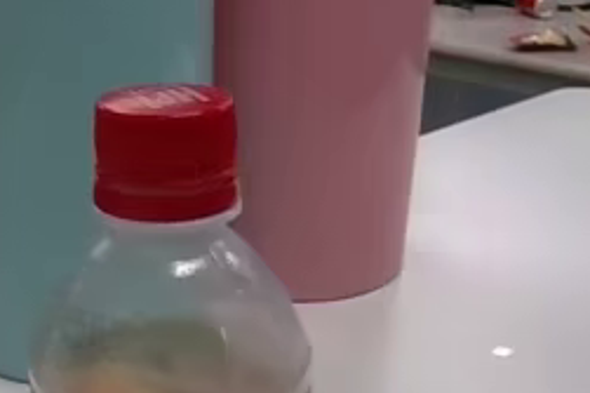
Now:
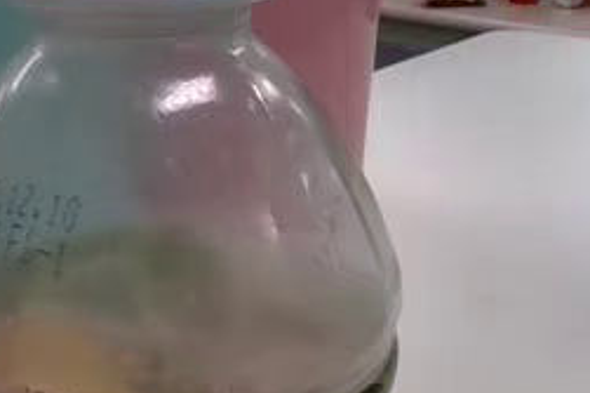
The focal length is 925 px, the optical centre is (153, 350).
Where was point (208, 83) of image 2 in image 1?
[195, 263]
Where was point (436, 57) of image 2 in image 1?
[503, 114]
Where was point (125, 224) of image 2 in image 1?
[149, 335]
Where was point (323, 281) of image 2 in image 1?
[254, 367]
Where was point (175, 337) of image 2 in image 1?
out of view
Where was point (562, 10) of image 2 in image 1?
out of view
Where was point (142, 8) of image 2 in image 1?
[161, 228]
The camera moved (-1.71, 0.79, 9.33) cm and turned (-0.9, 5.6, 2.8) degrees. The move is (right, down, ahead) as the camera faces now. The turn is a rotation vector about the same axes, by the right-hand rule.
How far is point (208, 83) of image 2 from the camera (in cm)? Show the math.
Same point in image 1: (195, 263)
Lens distortion: small
Corrected for the turn = (195, 263) rotated by (0.9, -5.6, -2.8) degrees = (100, 249)
Parallax in y = 249 − 83 = 166 px
Pixels from centre = 249 − 350 = -101 px
Depth = (focal length × move down − pixels from centre × move ahead) ÷ parallax = (925 × 0.79 − (-101) × 9.33) ÷ 166 = (730.75 − (-942.33)) ÷ 166 = 1673.08 ÷ 166 = 10.1 cm
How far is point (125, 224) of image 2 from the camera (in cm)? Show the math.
Same point in image 1: (149, 335)
Lens distortion: small
Corrected for the turn = (149, 335) rotated by (0.9, -5.6, -2.8) degrees = (57, 323)
Parallax in y = 323 − 224 = 99 px
Pixels from centre = 323 − 350 = -27 px
Depth = (focal length × move down − pixels from centre × move ahead) ÷ parallax = (925 × 0.79 − (-27) × 9.33) ÷ 99 = (730.75 − (-251.91)) ÷ 99 = 982.66 ÷ 99 = 9.9 cm
